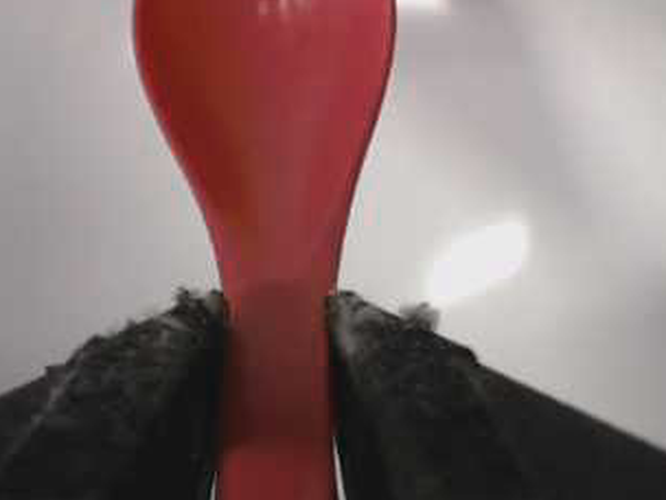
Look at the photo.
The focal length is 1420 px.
Depth check: which is nearer the camera, the spot at pixel x=196, y=281 or the spot at pixel x=649, y=419? Answer: spot at pixel x=649, y=419
What distance separates the spot at pixel x=193, y=240 from the bowl at x=638, y=130 in m? Answer: 0.081
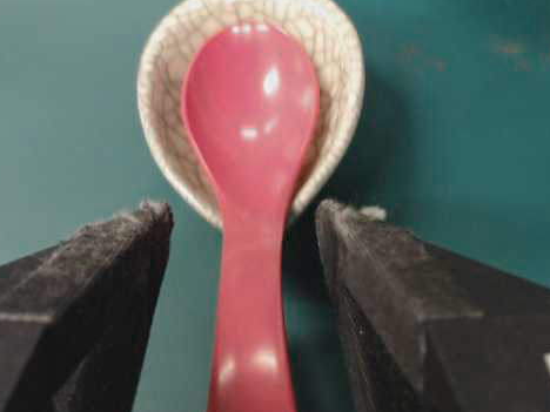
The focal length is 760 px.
Depth check: which is nearer the camera, the spot at pixel x=473, y=68 or the spot at pixel x=2, y=5? Answer: spot at pixel x=473, y=68
What distance separates the crackle dish at x=329, y=33 from the spot at pixel x=272, y=93 in m? Answer: 0.025
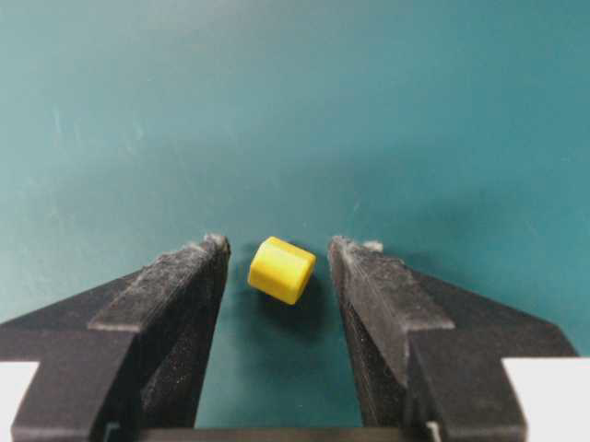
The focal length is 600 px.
What distance separates the yellow hexagonal prism block at x=281, y=269 from the spot at pixel x=206, y=62 in m? Answer: 0.079
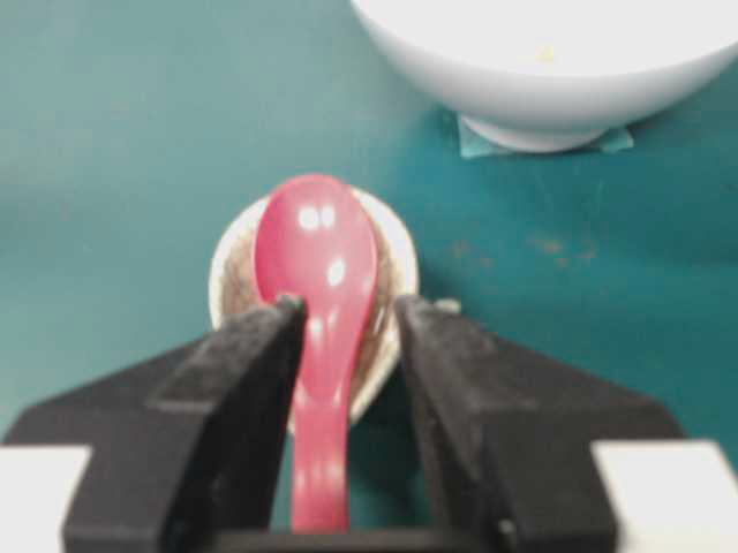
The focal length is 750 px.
What distance separates the bowl at x=542, y=93 from the spot at pixel x=132, y=295 in m? Answer: 0.153
